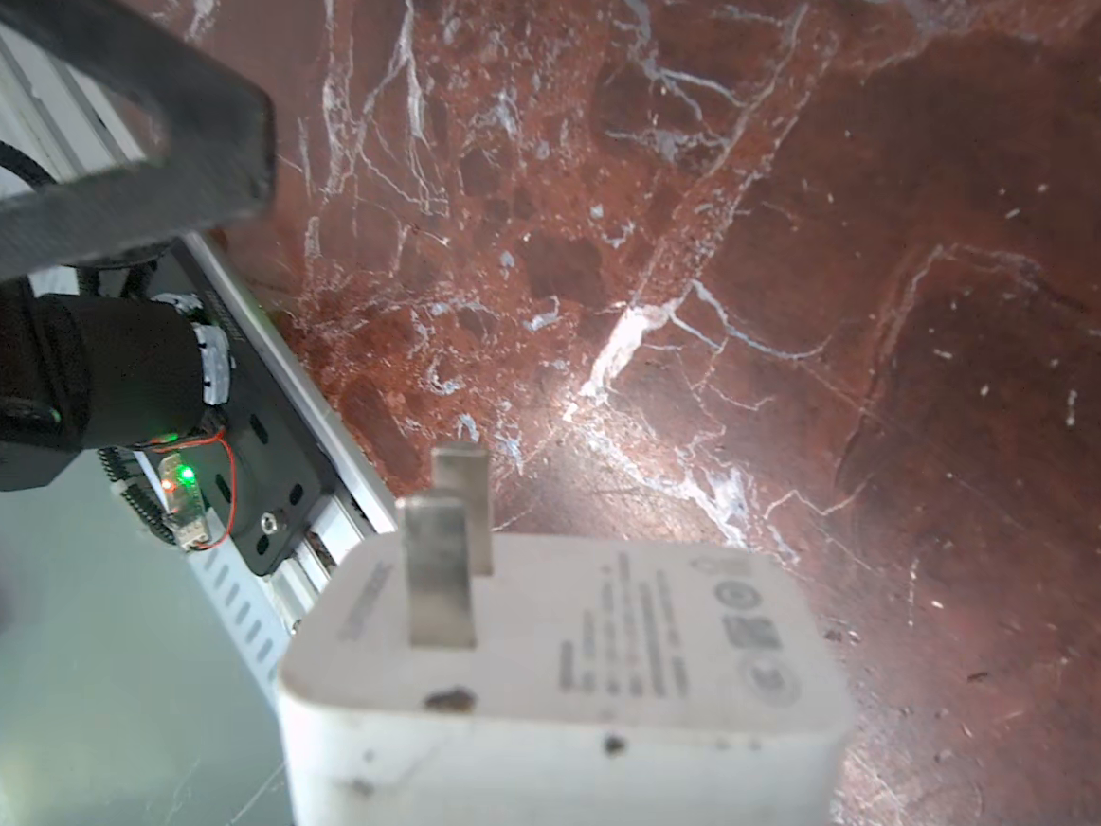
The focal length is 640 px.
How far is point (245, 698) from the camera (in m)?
0.334
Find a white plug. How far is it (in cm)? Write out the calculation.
Pixel: (568, 727)
Opposite edges: (281, 723), (852, 723)
Apparent size = 852 − 281 = 571 px
Physical size ≈ 5.1 cm
Depth = focal length × physical size / apparent size = 640 × 5.1 / 571 = 5.7 cm
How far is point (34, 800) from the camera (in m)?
0.479
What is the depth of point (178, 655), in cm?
36.2
